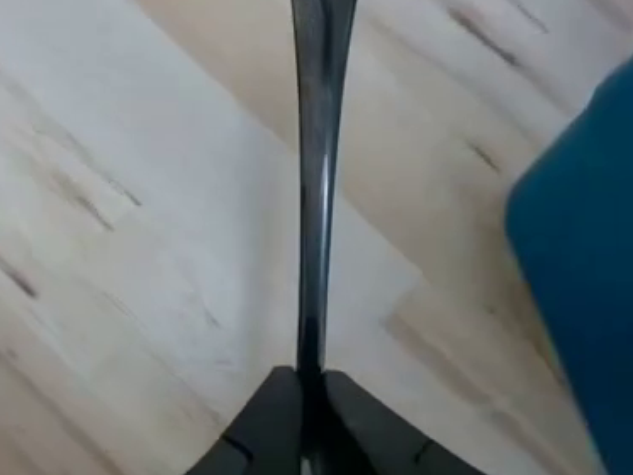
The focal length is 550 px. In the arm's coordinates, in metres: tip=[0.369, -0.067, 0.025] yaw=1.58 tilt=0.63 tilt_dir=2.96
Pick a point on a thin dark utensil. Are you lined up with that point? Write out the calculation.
Thin dark utensil: pixel (309, 194)
Where the gripper would land if lowered straight down: (279, 408)
Gap right in the image: about -0.002 m
Gap up in the image: about 0.039 m
Image right, in the arm's axes = (cos(yaw), sin(yaw)) = (cos(1.58), sin(1.58)) = (-0.009, 1.000)
Image up, in the arm's axes = (-sin(yaw), cos(yaw)) = (-1.000, -0.009)
Move = gap right * image right + gap up * image up = -0.002 * (-0.009, 1.000) + 0.039 * (-1.000, -0.009) = (-0.039, -0.002) m
Target = tip + move = (0.369, -0.067) + (-0.039, -0.002) = (0.330, -0.069) m
Distance to move = sqrt((-0.039)^2 + (-0.002)^2) = 0.039 m
Lined up (within 0.02 m)? 0.039 >= 0.02, so no
